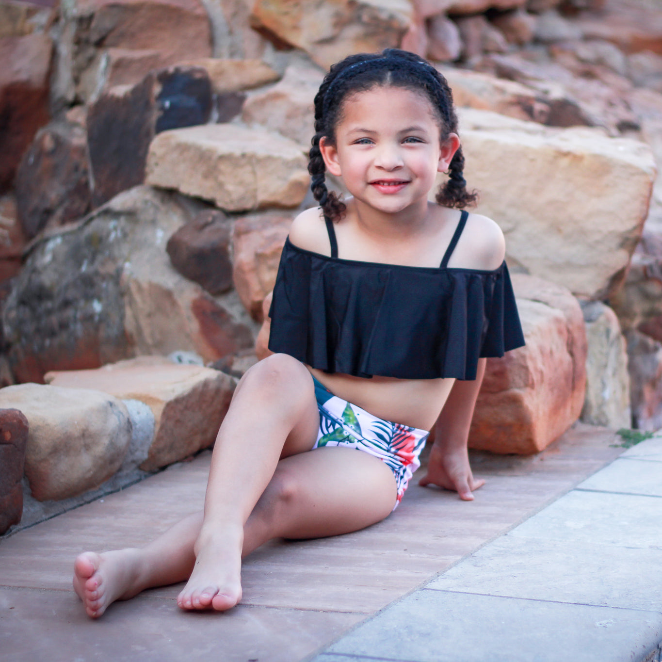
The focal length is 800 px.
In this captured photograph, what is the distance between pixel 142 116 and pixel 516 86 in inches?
64.2

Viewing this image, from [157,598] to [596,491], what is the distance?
1.11 meters

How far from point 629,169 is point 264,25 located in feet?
4.95

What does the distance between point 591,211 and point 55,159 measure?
214 cm

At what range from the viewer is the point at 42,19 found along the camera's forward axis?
3459 mm

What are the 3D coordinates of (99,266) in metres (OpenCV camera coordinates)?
(-0.88, -0.24, 3.03)

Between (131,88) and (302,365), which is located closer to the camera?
(302,365)

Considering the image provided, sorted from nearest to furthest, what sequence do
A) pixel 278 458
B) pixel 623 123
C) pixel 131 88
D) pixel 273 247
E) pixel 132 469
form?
1. pixel 278 458
2. pixel 132 469
3. pixel 273 247
4. pixel 131 88
5. pixel 623 123

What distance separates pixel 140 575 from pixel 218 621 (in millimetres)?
189

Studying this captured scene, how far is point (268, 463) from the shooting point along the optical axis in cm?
149

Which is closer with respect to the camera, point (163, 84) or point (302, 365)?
point (302, 365)

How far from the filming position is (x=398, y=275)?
1.85m

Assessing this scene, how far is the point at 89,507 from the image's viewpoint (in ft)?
6.40

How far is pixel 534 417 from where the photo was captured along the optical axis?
2.25 meters

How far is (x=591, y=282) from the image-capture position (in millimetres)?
2889

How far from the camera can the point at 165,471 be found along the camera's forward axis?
227cm

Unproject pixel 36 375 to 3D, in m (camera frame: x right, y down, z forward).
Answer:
(-1.17, 0.18, 3.17)

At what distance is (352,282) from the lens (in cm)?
186

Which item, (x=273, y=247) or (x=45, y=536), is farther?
(x=273, y=247)

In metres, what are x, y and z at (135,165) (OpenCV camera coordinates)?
(-0.76, -0.65, 3.12)

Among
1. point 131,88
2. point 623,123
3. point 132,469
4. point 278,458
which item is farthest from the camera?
point 623,123

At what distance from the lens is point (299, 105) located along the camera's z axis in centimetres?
297

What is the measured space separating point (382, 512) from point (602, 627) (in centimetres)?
69
